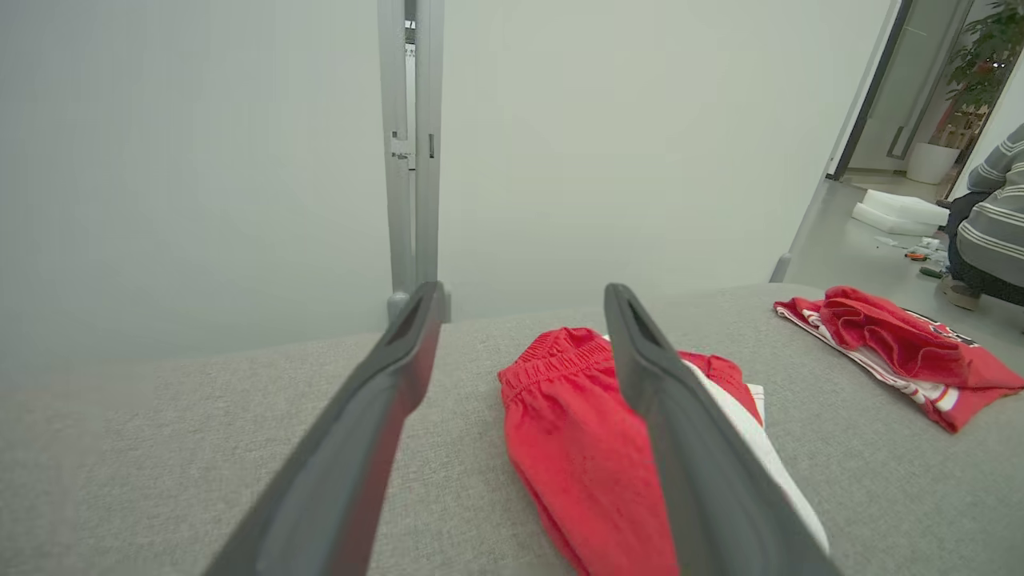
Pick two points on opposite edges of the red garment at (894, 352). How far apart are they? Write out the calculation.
True size ≈ 7.6 cm
Endpoints: (877, 378), (920, 315)
Apparent size = √((920 - 877)² + (378 - 315)²) = 76 px
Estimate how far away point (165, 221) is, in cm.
50.3
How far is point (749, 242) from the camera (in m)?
0.952
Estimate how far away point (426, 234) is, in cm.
64.9
